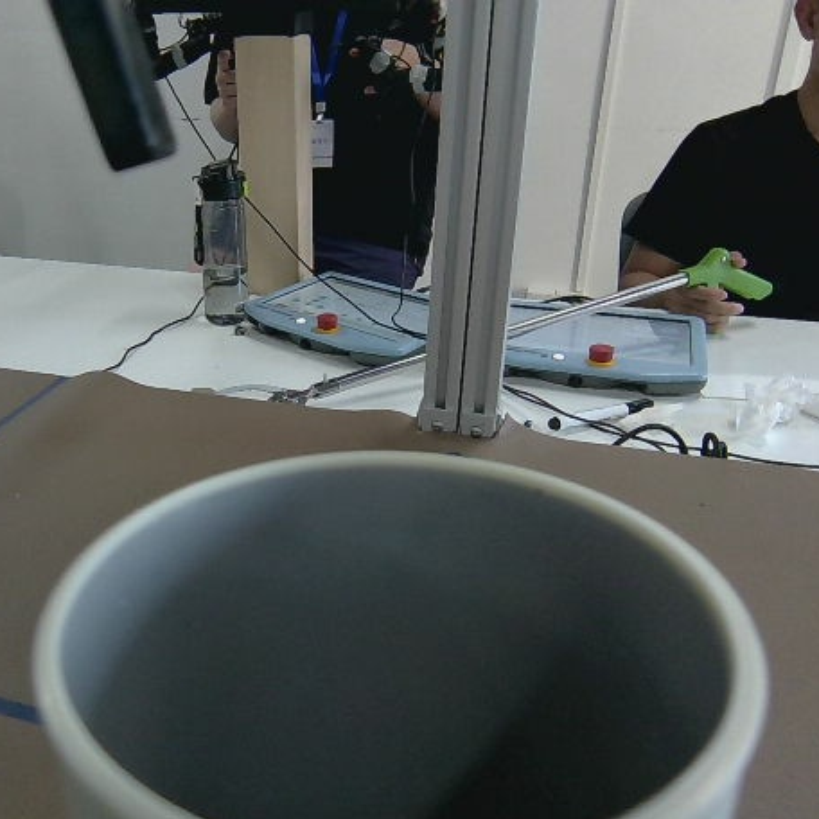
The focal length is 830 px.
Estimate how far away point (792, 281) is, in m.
1.351
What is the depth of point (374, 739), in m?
0.157
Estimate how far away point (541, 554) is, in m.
0.138
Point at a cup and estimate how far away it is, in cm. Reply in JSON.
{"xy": [356, 654], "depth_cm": 15.3}
